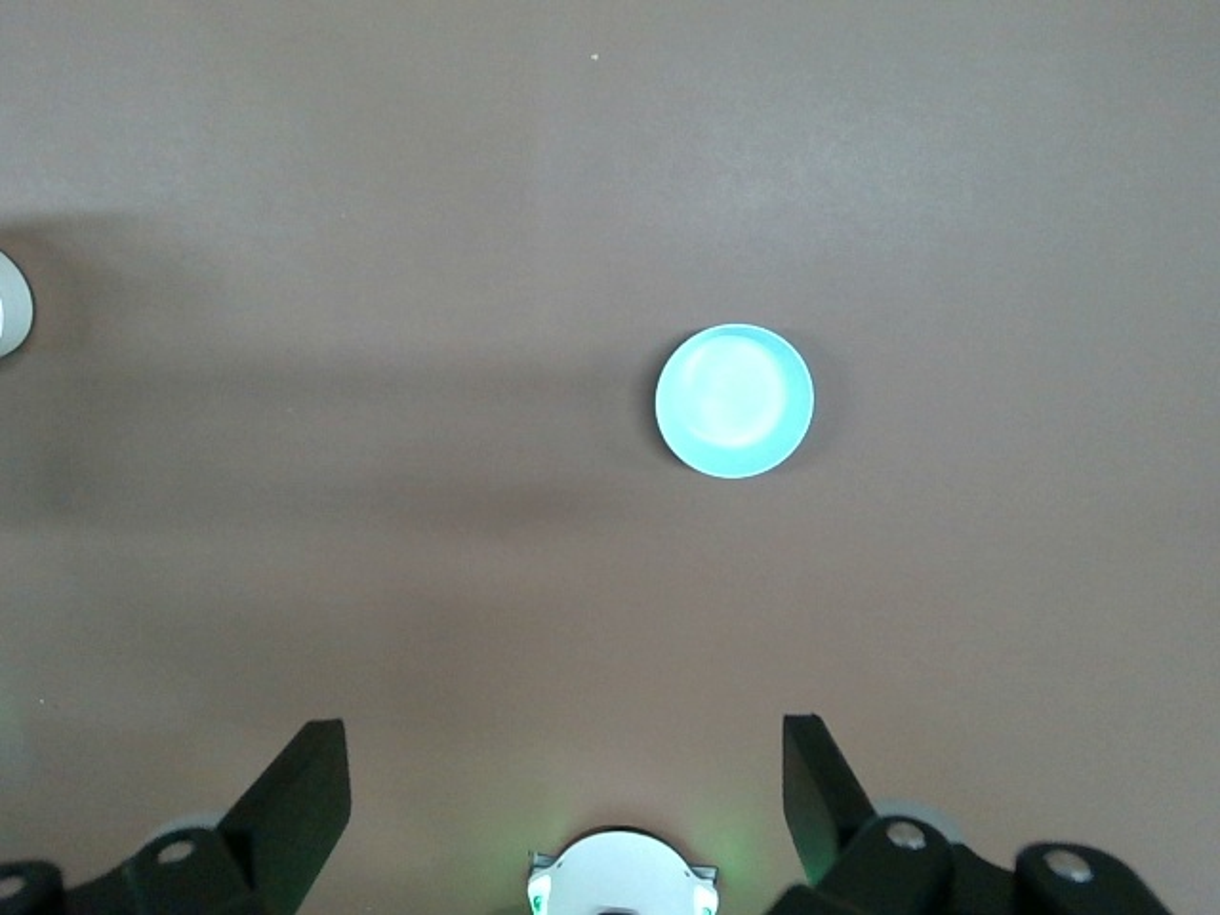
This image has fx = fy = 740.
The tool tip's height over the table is 47 centimeters.
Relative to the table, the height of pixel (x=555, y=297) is 0 centimeters.
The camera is 61 centimeters above the table.
